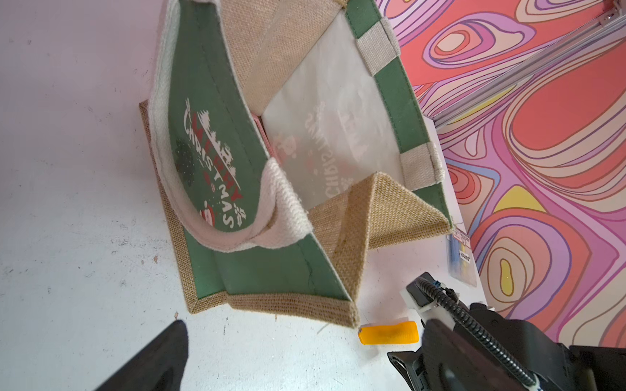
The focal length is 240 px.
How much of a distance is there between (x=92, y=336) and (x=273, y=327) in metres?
0.19

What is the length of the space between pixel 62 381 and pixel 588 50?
1117mm

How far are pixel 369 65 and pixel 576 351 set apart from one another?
1.075ft

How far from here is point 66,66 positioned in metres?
0.27

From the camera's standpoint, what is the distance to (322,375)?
0.34 metres

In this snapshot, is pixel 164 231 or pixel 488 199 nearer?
pixel 164 231

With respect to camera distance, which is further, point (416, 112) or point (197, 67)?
point (416, 112)

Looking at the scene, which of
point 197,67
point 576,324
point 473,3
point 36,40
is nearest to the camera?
point 197,67

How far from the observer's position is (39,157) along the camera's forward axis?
0.23 metres

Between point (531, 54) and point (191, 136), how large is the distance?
2.955ft

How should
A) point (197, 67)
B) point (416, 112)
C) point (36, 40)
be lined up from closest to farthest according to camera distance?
point (197, 67) → point (416, 112) → point (36, 40)

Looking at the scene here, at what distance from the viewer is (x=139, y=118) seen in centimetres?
29.7

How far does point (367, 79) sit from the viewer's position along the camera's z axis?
0.855 feet

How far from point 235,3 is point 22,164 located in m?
0.25

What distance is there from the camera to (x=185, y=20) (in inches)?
5.42

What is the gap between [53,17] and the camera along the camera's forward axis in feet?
0.90

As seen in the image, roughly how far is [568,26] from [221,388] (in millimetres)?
995

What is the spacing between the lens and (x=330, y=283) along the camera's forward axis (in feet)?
0.40

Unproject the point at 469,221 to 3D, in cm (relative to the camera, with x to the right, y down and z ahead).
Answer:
(50.3, 7.9, 79.8)

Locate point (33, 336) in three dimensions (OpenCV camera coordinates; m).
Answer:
(-0.238, 0.112, 0.196)

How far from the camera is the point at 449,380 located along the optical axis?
0.08 metres

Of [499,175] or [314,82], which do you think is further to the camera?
[499,175]

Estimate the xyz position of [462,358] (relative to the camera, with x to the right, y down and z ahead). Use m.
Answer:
(0.045, 0.046, 0.075)
